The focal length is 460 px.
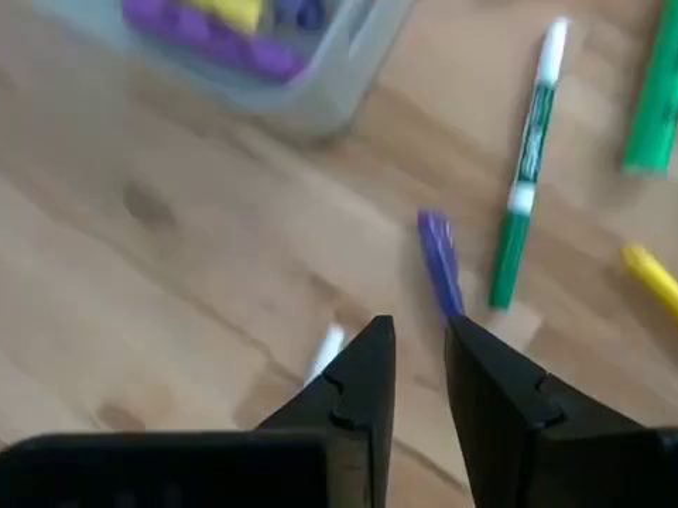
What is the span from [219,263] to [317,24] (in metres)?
0.13

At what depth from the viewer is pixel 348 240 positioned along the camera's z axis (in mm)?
233

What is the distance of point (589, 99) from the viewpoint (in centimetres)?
20.8

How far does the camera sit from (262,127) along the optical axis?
24.2 cm

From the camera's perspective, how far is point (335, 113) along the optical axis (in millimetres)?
214

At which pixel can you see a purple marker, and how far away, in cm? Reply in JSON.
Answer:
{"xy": [438, 264], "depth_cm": 22.0}

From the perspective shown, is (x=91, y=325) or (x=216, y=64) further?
(x=91, y=325)

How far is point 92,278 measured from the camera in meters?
0.26

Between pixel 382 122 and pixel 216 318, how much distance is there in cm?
13.3

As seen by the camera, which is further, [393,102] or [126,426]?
[126,426]

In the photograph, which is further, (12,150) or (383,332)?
(12,150)

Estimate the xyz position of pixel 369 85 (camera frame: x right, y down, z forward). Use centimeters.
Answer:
(1.6, -8.4, 22.9)

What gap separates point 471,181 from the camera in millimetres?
220

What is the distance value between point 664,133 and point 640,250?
5.3 cm

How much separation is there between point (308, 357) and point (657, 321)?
0.562 feet

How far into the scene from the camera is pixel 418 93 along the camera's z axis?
0.738ft

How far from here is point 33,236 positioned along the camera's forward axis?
270mm

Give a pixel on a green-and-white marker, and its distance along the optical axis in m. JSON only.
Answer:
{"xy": [528, 157], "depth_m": 0.205}

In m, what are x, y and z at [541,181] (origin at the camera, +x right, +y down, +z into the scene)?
(0.098, -0.035, 0.213)
